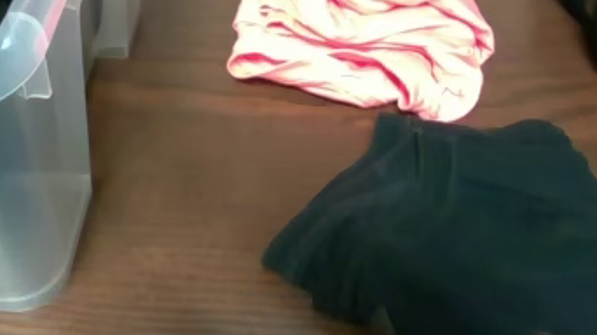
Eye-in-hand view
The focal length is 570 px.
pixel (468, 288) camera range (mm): 220
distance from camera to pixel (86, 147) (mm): 251
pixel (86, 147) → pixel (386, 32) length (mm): 176
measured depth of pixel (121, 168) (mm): 280
